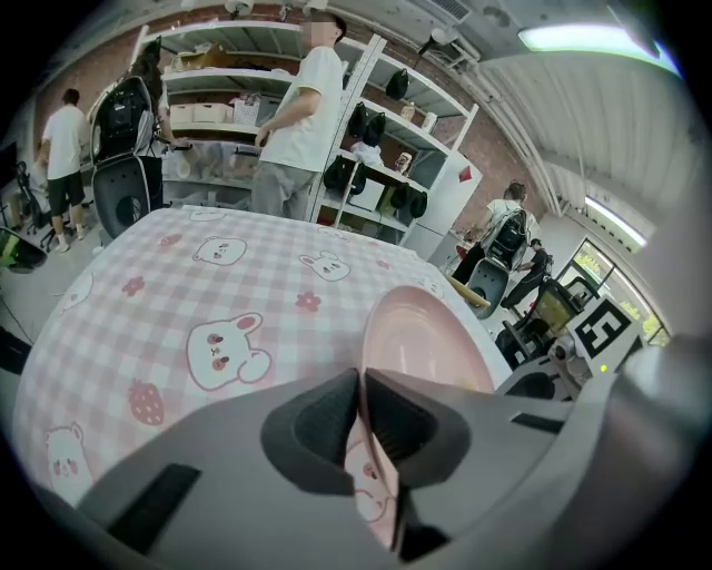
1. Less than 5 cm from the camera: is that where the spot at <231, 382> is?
No.
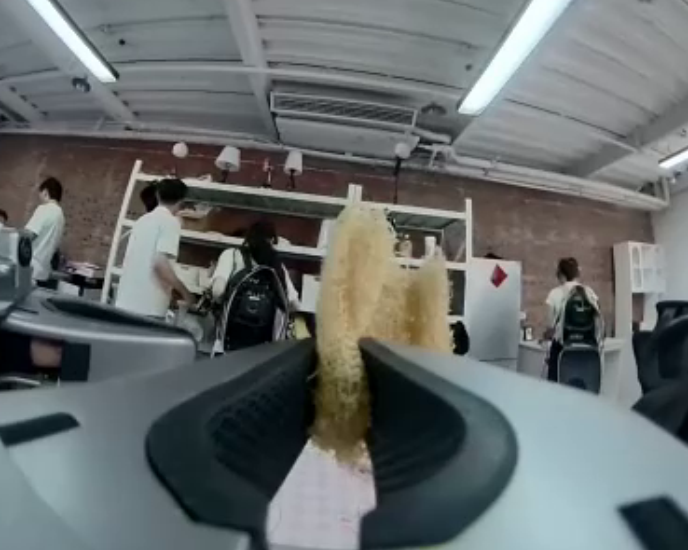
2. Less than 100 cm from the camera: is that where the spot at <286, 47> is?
No.
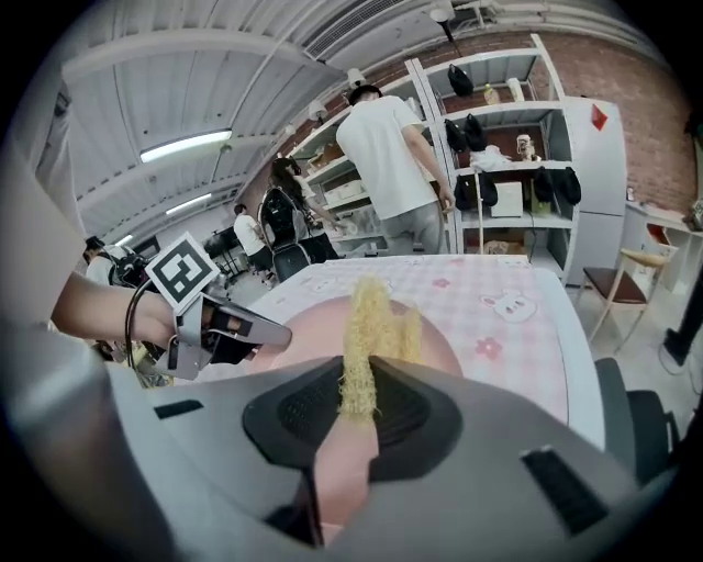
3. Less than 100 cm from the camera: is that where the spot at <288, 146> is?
No.
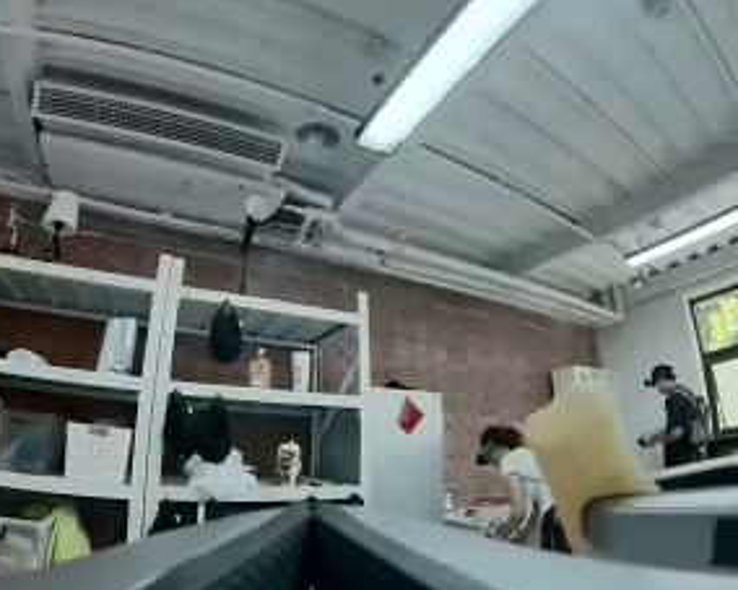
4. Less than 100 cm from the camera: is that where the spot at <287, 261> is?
No.
